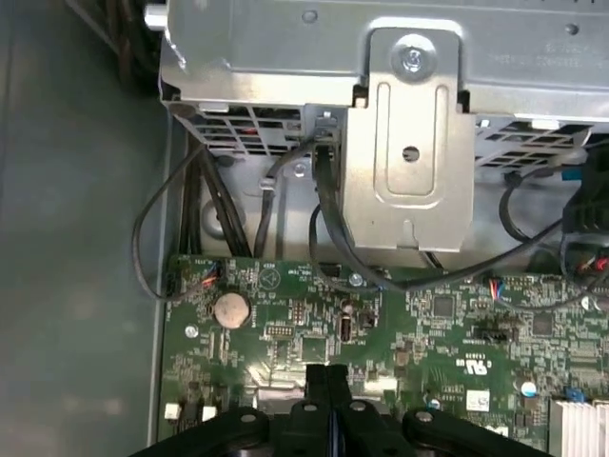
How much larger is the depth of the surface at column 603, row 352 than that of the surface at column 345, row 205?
about 7.6 cm
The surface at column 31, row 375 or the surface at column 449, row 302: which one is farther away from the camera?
the surface at column 449, row 302
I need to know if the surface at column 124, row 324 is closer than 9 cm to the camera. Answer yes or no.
no
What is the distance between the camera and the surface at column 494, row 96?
about 14.3 cm
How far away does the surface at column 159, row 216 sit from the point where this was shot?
about 21.0 cm
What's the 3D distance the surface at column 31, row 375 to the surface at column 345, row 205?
about 11.6 cm
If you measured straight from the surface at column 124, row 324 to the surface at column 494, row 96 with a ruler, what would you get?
about 18.7 cm
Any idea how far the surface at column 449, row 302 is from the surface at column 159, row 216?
about 17.3 cm
